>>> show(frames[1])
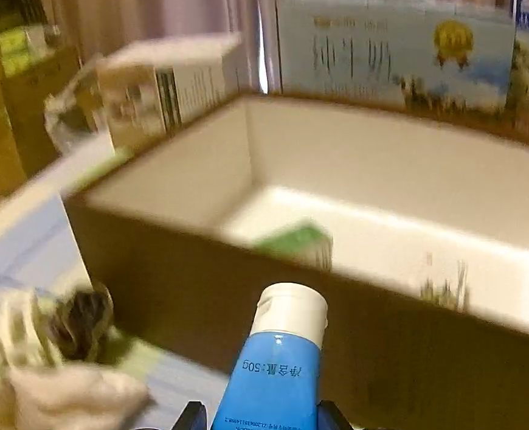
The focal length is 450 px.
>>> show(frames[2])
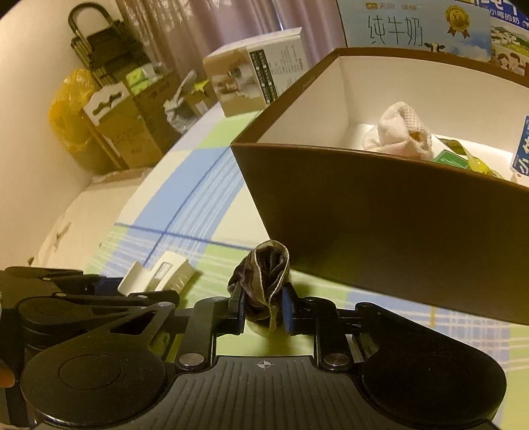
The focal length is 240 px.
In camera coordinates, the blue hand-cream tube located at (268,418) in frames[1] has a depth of 12.1 cm.
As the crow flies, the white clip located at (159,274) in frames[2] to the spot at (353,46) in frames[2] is 41.8 cm.
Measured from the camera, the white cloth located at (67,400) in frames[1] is 23.2 cm away.
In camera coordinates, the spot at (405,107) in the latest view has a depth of 20.2 cm.
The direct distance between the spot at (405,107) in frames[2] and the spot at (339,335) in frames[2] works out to 24.0 cm.
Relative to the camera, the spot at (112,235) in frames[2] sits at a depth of 31.9 cm.
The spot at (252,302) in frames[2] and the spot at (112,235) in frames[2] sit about 29.5 cm from each other.
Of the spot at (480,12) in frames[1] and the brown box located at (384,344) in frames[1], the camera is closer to the brown box located at (384,344) in frames[1].
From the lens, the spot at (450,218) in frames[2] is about 8.6 cm away.
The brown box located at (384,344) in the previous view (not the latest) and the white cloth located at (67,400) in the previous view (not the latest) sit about 18.0 cm from each other.
